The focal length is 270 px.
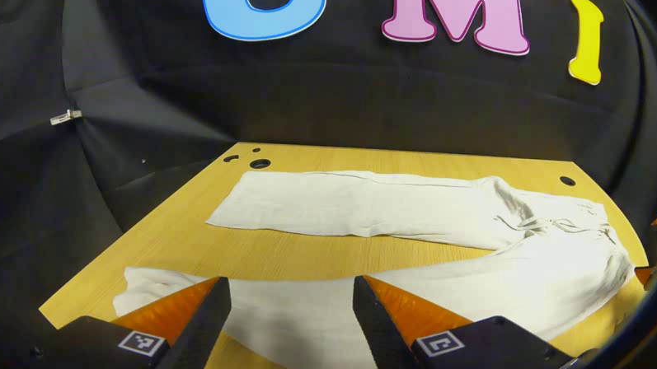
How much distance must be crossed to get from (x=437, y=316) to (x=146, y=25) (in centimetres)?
84.2

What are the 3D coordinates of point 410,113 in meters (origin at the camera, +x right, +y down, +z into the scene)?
(0.208, -0.194, 0.608)

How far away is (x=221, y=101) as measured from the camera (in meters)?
0.651

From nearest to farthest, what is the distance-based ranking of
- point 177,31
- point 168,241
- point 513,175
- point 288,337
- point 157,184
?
point 288,337 < point 168,241 < point 177,31 < point 513,175 < point 157,184

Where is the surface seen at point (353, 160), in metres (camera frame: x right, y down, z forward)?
(0.064, -0.070, 0.672)

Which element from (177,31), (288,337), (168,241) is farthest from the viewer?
(177,31)

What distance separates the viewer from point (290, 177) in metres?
0.577

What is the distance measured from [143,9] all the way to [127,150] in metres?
0.496

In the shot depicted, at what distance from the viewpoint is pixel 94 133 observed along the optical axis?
1.811 feet

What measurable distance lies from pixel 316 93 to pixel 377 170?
0.257 meters

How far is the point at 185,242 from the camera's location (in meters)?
0.390

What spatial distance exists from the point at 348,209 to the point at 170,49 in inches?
25.06

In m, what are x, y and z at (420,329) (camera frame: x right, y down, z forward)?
(0.042, 0.071, 0.093)

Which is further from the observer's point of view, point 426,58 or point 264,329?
point 426,58

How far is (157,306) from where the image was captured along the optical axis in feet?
0.320

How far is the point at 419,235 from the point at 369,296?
30.1cm

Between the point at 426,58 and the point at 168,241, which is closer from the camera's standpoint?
the point at 168,241

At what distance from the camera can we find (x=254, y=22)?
45.8 cm

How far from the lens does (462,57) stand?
0.467 m

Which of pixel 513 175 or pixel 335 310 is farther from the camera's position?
pixel 513 175

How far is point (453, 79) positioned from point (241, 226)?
0.571m

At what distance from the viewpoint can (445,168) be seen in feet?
2.036

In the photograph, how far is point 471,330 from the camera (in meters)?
0.079
